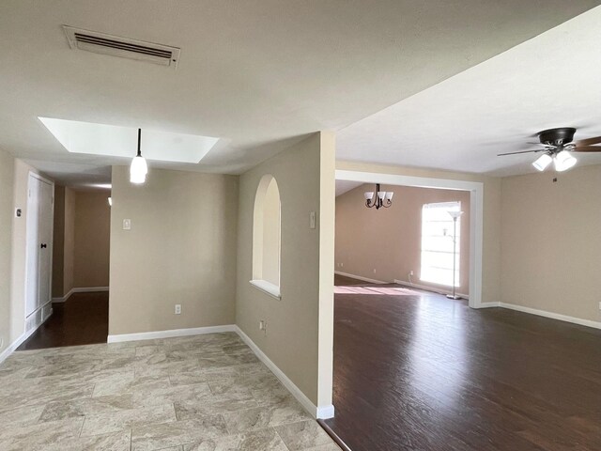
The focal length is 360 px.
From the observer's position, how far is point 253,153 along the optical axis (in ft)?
11.4

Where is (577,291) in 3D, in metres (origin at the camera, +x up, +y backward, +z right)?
(-1.01, -5.41, 4.20)

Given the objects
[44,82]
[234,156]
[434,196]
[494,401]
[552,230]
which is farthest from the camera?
[434,196]

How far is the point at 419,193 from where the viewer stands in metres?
8.61

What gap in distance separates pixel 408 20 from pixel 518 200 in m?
6.11

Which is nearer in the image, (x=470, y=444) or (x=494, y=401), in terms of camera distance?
(x=470, y=444)

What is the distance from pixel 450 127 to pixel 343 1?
2.67 metres

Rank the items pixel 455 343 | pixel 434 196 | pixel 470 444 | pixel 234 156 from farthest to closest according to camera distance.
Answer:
pixel 434 196 > pixel 455 343 > pixel 234 156 > pixel 470 444

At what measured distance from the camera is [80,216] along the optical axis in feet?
25.0

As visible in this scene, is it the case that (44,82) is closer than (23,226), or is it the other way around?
(44,82)

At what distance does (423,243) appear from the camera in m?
8.44

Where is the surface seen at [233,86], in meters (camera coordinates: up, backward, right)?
(0.73, -1.87, -0.35)

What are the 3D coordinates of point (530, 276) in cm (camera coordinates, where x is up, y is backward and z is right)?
(-87, -605, 390)

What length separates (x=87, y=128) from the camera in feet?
12.0

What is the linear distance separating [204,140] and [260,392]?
104 inches

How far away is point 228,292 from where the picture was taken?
16.0 feet

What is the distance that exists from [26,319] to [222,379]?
2890 millimetres

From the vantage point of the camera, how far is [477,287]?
6340 mm

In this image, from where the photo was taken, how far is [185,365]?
3.58 metres

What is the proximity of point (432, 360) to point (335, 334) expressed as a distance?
132cm

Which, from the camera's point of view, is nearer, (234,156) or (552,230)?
(234,156)

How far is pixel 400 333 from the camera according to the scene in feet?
15.7

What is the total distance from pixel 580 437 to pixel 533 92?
2.39 meters
